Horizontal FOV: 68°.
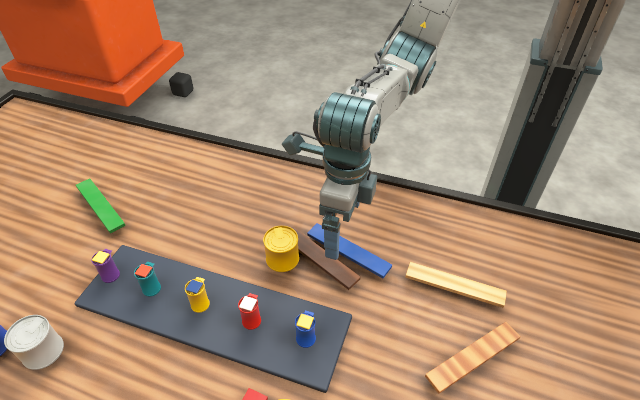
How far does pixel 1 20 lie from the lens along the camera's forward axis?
7.097ft

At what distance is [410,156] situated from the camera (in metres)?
2.319

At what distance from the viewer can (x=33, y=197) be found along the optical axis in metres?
0.941

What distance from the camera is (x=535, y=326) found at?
2.435ft

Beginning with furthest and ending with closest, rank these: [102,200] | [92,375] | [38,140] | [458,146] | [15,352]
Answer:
[458,146] → [38,140] → [102,200] → [92,375] → [15,352]

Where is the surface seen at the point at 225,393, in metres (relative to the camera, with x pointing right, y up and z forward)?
(-0.134, -0.274, 0.669)

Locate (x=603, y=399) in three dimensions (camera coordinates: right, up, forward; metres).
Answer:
(0.398, -0.280, 0.663)

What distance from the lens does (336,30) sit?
324.8 centimetres

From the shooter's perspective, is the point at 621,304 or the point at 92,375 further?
the point at 621,304

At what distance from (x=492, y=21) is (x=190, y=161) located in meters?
3.010

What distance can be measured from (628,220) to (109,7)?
95.05 inches

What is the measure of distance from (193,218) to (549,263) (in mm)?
652

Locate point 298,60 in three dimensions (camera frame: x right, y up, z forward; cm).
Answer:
(-13.5, 87.5, 296.5)

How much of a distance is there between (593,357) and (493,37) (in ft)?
9.535

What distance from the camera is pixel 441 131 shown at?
2.459 metres

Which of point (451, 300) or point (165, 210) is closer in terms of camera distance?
point (451, 300)

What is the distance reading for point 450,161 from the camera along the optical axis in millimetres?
2293

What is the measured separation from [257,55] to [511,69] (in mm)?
1578

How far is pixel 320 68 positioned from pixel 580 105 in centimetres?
190.1

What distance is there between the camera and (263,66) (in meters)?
2.914

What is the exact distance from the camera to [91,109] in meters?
1.131

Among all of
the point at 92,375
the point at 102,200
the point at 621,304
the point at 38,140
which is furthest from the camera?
the point at 38,140
